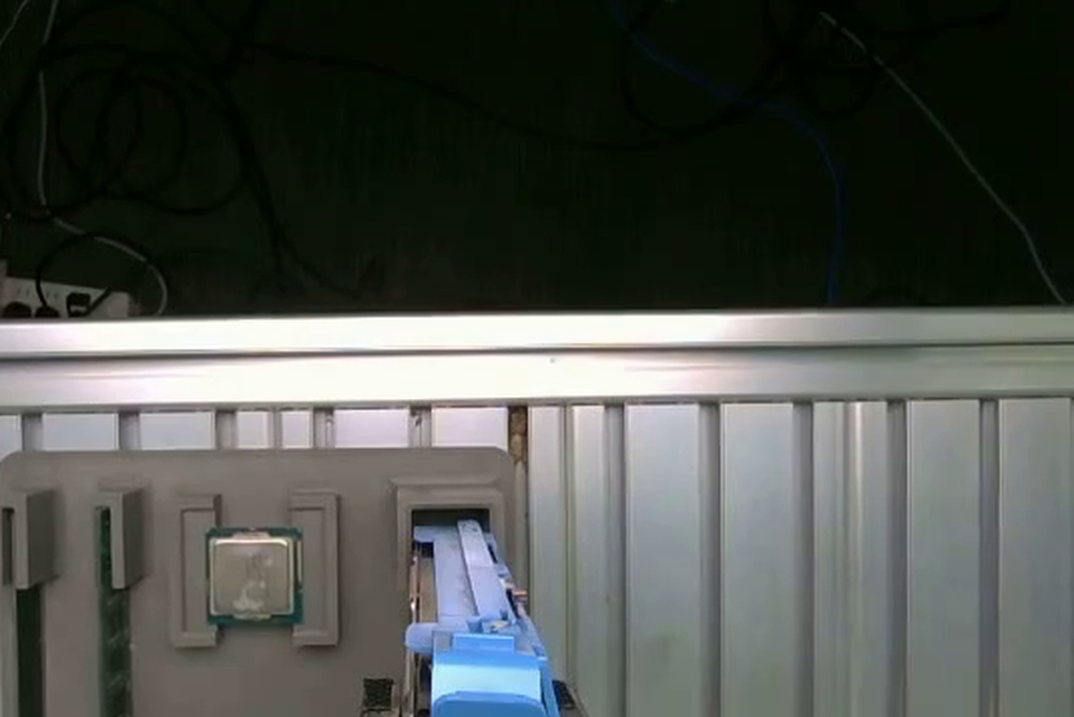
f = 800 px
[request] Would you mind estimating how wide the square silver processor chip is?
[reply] 3.6cm
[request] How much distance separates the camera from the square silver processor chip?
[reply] 30.4cm
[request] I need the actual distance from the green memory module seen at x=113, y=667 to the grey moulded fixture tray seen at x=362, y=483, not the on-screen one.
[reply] 11.7cm
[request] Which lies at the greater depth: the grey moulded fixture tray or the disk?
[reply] the grey moulded fixture tray
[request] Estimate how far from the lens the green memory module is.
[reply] 29.9cm
